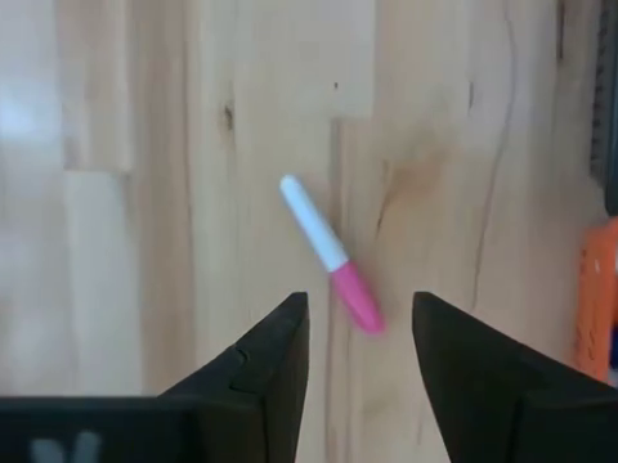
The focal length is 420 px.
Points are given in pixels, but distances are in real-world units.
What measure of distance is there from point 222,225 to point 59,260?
107 mm

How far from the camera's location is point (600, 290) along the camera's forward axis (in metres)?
0.152

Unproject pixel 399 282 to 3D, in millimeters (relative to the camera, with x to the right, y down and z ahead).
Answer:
(45, 25, 206)

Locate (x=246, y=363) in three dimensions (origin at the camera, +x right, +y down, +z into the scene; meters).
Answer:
(-0.010, 0.021, 0.068)

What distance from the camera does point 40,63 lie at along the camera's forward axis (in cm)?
23.6

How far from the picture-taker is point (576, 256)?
18.6 cm

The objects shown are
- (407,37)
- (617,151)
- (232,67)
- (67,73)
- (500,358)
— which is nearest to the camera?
(500,358)

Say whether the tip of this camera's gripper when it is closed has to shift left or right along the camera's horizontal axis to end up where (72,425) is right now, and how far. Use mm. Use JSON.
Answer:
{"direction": "left", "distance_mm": 34}

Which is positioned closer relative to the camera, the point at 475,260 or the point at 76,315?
the point at 475,260

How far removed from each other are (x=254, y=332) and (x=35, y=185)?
0.228 metres

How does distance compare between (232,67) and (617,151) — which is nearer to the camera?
(617,151)

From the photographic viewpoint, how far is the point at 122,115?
229 mm

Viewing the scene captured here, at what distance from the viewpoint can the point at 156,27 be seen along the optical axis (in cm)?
21.8

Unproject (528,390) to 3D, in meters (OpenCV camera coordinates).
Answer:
(0.031, 0.022, 0.058)

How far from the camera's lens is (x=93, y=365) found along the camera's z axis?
255 millimetres

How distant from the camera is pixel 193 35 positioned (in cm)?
21.4

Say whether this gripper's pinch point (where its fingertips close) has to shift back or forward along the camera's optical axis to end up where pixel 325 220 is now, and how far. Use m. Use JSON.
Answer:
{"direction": "forward", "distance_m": 0.101}

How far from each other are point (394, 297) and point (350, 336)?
0.031 meters

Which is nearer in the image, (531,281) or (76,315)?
(531,281)

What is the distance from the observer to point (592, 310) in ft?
0.526

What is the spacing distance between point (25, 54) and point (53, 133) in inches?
1.81

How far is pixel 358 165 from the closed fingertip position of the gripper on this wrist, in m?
0.108

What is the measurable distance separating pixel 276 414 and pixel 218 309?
171mm

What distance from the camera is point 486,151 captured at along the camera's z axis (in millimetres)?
189

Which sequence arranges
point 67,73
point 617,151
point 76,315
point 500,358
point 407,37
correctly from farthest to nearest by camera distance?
point 76,315
point 67,73
point 407,37
point 617,151
point 500,358

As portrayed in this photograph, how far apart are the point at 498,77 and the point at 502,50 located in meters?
0.012

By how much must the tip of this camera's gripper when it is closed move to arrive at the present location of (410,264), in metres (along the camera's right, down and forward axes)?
(0.036, -0.003, 0.095)
